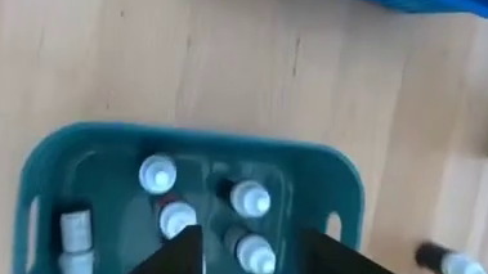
**Question:** Splitting the image with a vertical line between the small white bottle seen at (x=249, y=193) and the white cap seen at (x=157, y=170), is the white cap seen at (x=157, y=170) in the right or left part?
Options: right | left
**Answer:** left

**Question:** Held up as a printed transparency and seen from its printed side, which side of the small white bottle seen at (x=249, y=193) would the white cap seen at (x=157, y=170) be on, right or left?
Options: right | left
**Answer:** left

